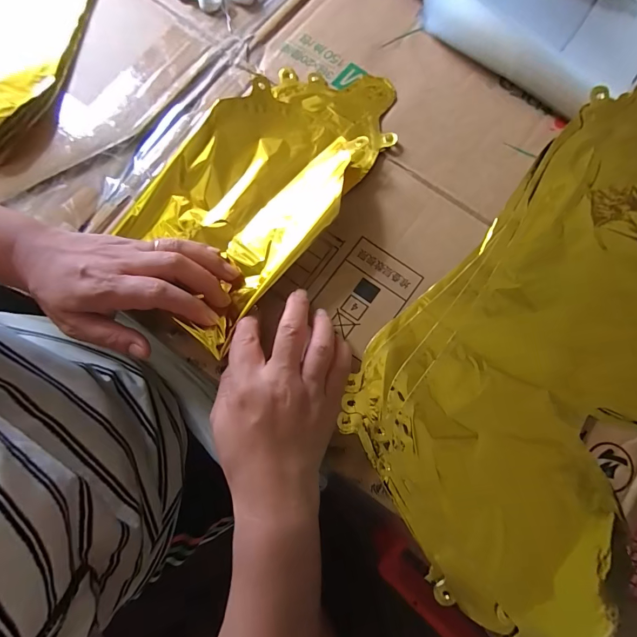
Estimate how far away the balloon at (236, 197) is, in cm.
31.9
